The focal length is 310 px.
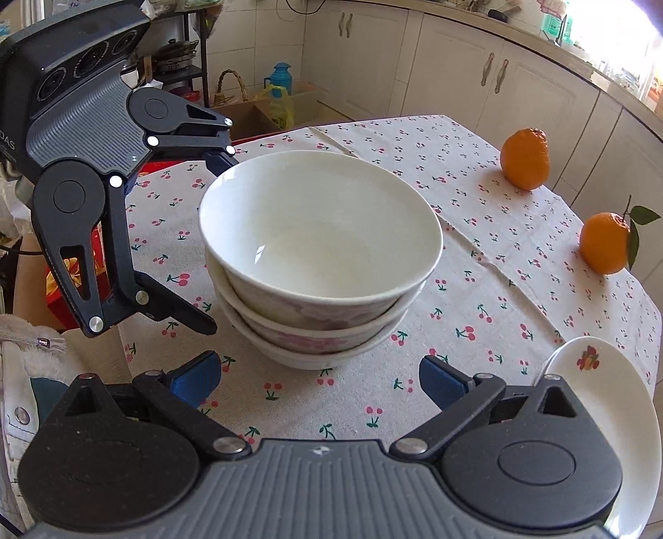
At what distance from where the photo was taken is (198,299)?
0.210 m

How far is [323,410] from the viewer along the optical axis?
17.0 cm

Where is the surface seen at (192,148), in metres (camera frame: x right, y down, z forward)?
(-0.083, -0.088, 0.174)

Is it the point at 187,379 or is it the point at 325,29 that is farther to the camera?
the point at 325,29

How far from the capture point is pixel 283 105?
3.902 feet

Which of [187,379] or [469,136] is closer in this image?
[187,379]

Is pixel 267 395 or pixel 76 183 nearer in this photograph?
pixel 76 183

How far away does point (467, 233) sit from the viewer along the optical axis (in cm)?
28.9

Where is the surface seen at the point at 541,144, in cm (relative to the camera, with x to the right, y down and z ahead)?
(30.6, -19.4, 31.5)

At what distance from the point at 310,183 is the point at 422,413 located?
158 mm

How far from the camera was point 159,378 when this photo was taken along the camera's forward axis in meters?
0.089

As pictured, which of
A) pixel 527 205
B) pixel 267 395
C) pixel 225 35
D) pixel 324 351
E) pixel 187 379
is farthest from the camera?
pixel 225 35

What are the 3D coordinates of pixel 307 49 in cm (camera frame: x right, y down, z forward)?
(-8.1, -143.0, 147.8)

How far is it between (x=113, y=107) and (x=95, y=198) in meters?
0.063

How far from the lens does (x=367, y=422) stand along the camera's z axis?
169 mm

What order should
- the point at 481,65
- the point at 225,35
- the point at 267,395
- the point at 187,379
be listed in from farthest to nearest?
the point at 225,35
the point at 481,65
the point at 267,395
the point at 187,379

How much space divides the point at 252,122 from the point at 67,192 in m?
1.087

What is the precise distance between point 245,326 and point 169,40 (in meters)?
1.636

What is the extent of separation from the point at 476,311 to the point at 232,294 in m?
0.195

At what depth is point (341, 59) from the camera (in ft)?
4.372

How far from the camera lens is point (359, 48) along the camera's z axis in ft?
3.935

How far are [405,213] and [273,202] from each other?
74 mm

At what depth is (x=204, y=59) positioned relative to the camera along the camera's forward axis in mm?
1020
